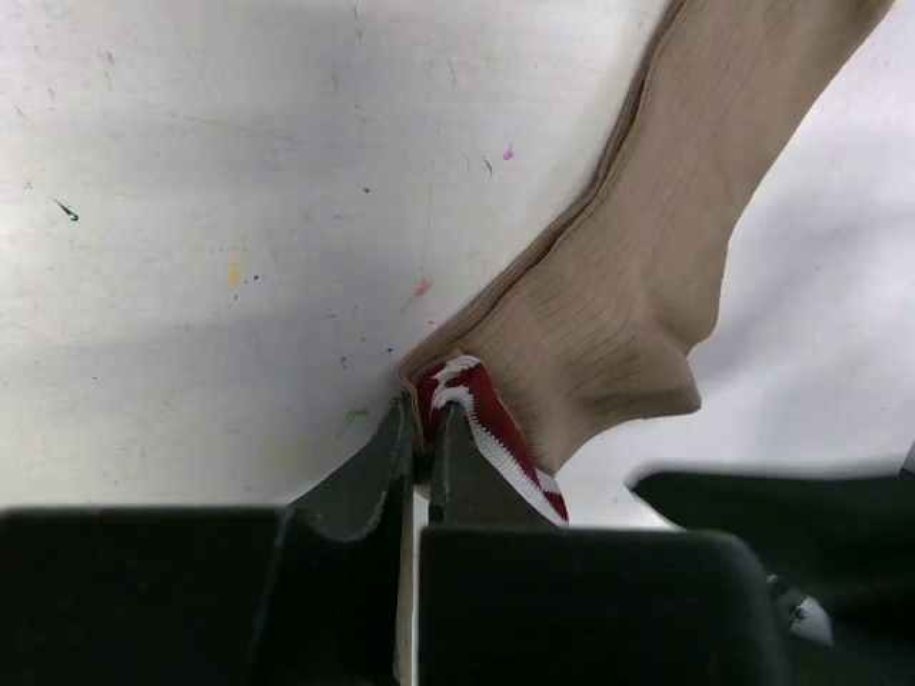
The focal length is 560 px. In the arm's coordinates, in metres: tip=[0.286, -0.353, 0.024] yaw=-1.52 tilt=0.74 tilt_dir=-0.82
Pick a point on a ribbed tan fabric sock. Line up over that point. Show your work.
Ribbed tan fabric sock: at (582, 332)
Going straight down, the gripper lands at: (415, 398)
Error right in the picture ≈ 0.061 m
Error up in the picture ≈ 0.007 m
Picture right, in the arm's axes = (cos(yaw), sin(yaw)) = (cos(-1.52), sin(-1.52)) = (0.051, -0.999)
Picture up, in the arm's axes = (-sin(yaw), cos(yaw)) = (0.999, 0.051)
Move = error right × picture right + error up × picture up = 0.061 × (0.051, -0.999) + 0.007 × (0.999, 0.051) = (0.010, -0.061) m
Target = tip + move = (0.286, -0.353) + (0.010, -0.061) = (0.296, -0.414) m
Distance to move = √(0.010² + (-0.061)²) = 0.062 m
Already lined up (within 0.02 m)? 0.062 ≥ 0.02, so no
